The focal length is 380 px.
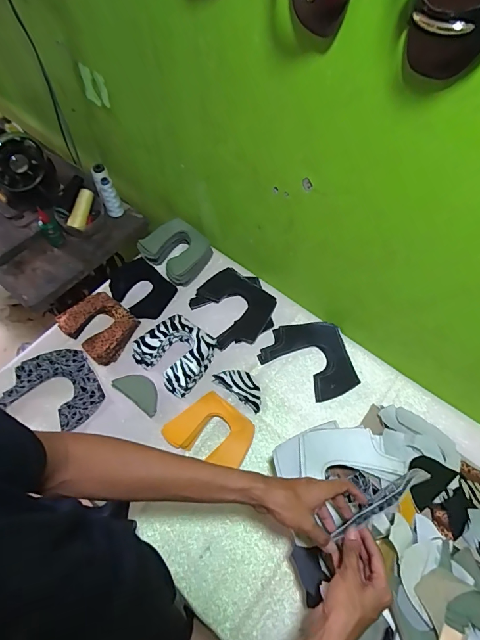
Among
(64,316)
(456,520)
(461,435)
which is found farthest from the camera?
(64,316)

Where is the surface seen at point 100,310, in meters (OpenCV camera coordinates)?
(-0.317, -0.022, 0.857)

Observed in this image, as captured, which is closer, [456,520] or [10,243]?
[456,520]

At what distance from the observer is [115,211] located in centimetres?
101.7

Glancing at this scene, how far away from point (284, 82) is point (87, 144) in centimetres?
71.7

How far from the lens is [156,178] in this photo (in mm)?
967

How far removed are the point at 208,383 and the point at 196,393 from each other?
35 mm

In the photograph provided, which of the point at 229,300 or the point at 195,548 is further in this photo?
the point at 229,300

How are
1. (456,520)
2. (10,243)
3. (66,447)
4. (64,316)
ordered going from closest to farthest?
(66,447)
(456,520)
(64,316)
(10,243)

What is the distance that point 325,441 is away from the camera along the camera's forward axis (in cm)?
64.6

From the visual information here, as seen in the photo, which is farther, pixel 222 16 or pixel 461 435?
pixel 461 435

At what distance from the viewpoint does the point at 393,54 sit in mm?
411

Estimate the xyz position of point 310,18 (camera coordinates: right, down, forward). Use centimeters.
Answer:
(7.8, -33.2, 41.4)

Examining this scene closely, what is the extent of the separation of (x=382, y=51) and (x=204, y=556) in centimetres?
78.6

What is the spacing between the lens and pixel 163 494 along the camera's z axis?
448mm

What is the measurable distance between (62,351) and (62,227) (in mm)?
347

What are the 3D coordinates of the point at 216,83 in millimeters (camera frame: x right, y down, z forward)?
(-42, -422, 670)

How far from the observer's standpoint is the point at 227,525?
68.4 cm

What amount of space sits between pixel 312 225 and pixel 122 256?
1.857 ft

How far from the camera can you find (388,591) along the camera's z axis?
45.4 cm

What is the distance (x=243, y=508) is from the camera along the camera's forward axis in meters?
0.69

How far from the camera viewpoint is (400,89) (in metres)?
0.44

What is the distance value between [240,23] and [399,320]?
57.1cm
